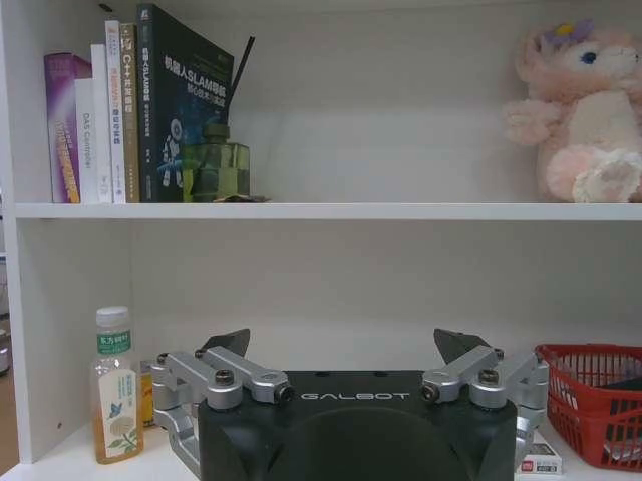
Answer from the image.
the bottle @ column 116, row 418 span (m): 0.208
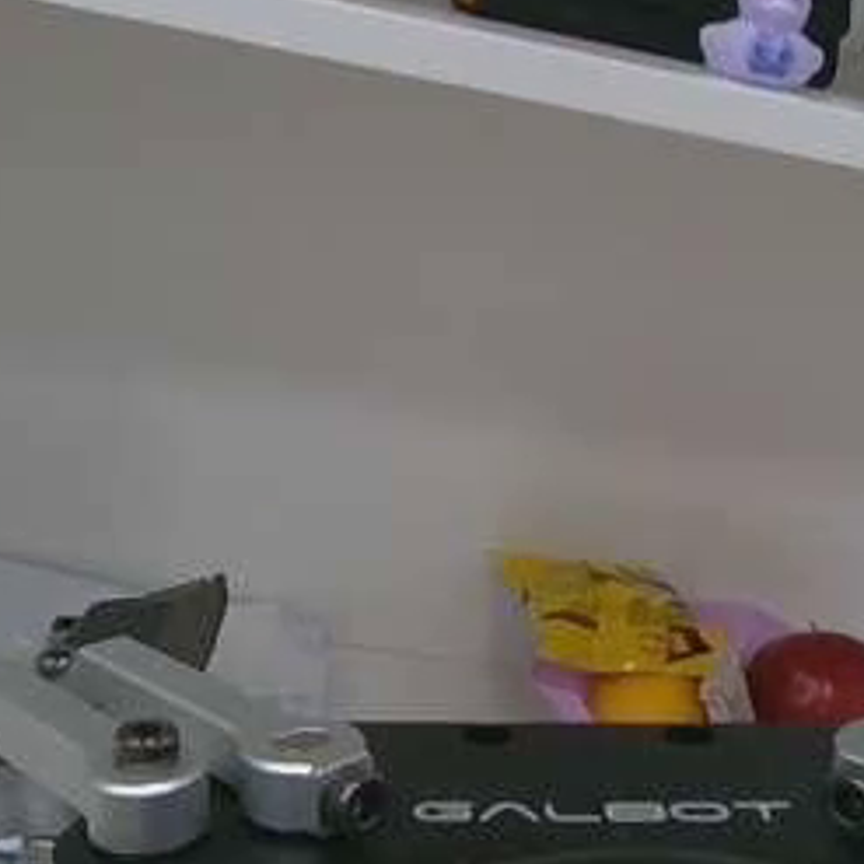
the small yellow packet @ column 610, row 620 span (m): 0.094
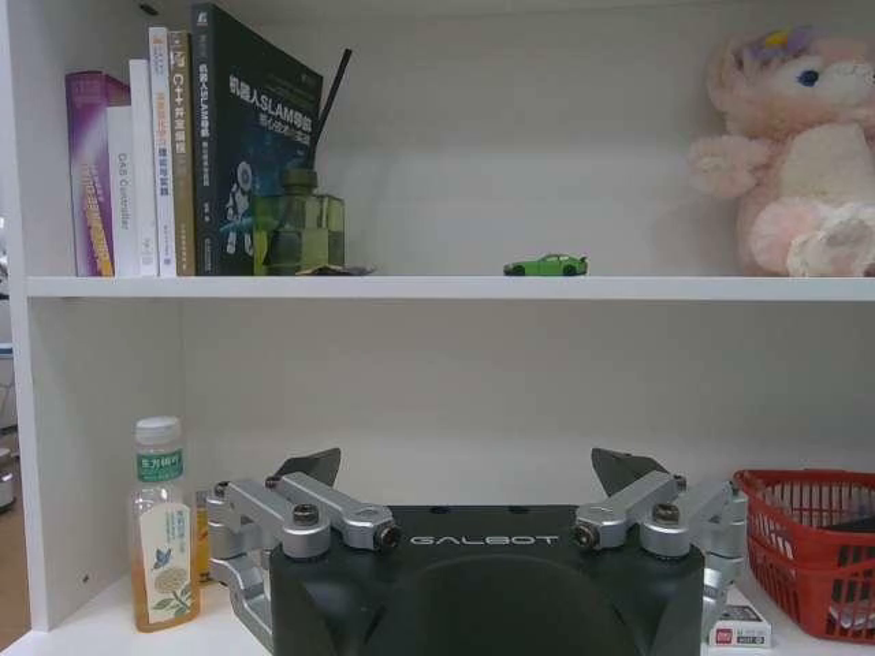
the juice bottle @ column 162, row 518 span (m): 0.209
